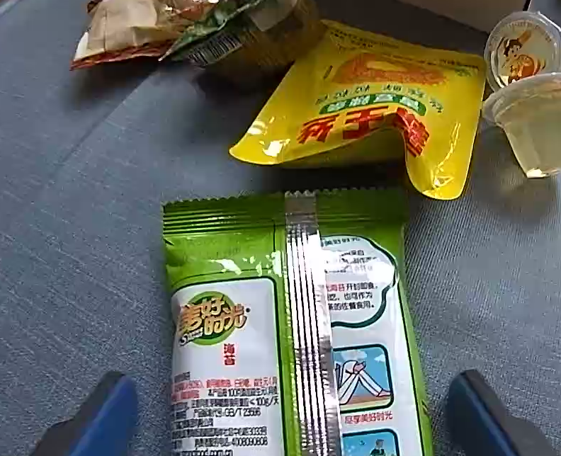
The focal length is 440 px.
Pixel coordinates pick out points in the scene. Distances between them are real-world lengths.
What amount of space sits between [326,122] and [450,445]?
0.108 metres

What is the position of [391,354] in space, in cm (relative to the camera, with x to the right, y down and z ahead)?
(2.8, 3.2, 10.6)

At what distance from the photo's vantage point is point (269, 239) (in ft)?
0.423

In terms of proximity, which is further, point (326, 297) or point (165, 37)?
point (165, 37)

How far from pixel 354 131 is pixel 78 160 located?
11.5cm

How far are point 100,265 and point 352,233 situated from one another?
0.279ft

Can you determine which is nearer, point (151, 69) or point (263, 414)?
point (263, 414)

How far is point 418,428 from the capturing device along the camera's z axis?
0.095 meters

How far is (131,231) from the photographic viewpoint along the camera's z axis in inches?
5.84

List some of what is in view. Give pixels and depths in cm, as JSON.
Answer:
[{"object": "yellow pouch", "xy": [367, 103], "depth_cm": 14.1}, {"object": "long green packet", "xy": [296, 436], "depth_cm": 9.4}]

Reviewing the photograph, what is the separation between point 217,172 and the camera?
0.531ft

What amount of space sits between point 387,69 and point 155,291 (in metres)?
0.124

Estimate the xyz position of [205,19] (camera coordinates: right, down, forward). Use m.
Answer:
(-0.033, -0.091, 0.172)

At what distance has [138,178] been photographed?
162 mm

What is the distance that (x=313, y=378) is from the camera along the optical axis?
0.102 meters

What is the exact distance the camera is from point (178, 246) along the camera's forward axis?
13.1 cm

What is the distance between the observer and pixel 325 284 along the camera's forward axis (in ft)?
0.386

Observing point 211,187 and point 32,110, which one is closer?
point 211,187
